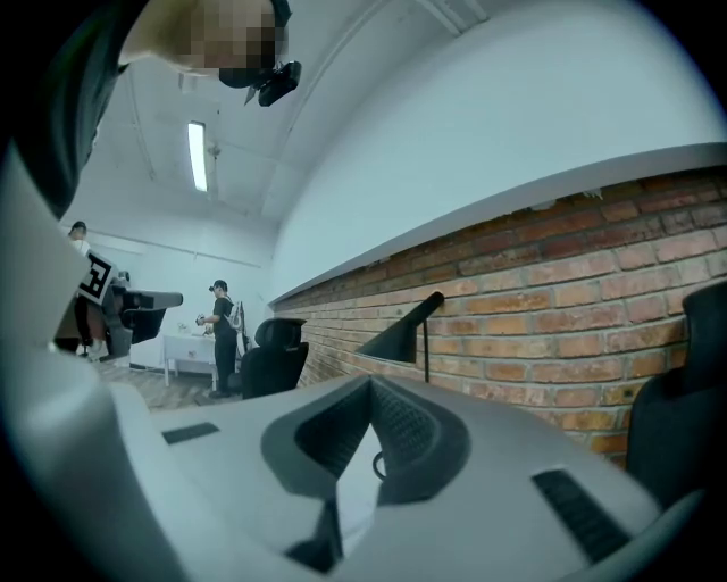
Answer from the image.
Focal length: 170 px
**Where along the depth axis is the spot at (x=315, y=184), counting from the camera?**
about 1.585m

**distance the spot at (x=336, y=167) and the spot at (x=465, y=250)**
about 1.198m

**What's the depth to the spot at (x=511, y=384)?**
about 0.326m

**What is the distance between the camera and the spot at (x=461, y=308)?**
about 0.479m

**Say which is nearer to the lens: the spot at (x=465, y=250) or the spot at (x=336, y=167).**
the spot at (x=465, y=250)

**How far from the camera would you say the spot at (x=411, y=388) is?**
about 0.087m

